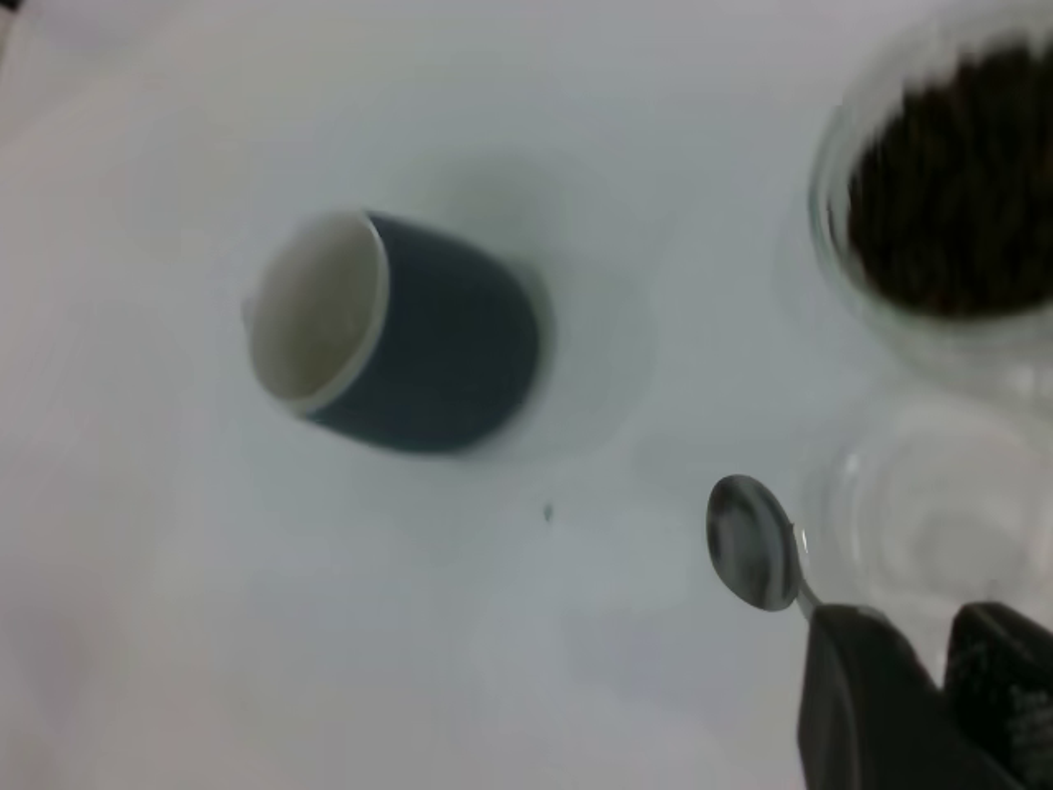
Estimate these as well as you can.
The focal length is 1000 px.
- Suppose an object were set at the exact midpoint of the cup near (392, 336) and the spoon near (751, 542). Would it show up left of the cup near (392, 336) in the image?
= no
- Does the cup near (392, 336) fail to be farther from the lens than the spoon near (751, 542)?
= no
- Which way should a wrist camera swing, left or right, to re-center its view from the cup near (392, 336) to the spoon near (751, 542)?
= right
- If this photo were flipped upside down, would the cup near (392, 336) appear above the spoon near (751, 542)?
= no
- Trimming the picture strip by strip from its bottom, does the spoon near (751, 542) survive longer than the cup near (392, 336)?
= no
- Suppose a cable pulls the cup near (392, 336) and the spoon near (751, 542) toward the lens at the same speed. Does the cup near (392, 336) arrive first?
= no
